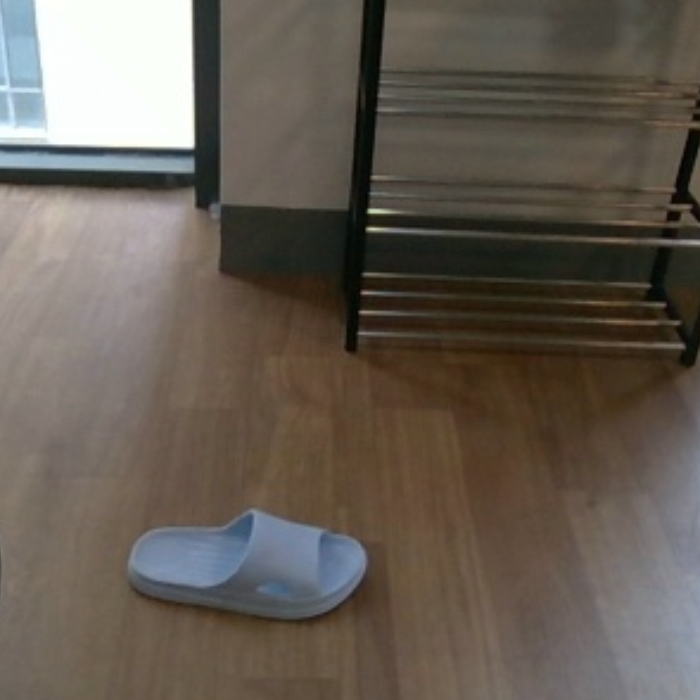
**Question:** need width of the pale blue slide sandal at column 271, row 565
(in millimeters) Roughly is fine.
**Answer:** 93

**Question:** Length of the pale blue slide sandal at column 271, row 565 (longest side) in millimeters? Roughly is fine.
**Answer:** 213

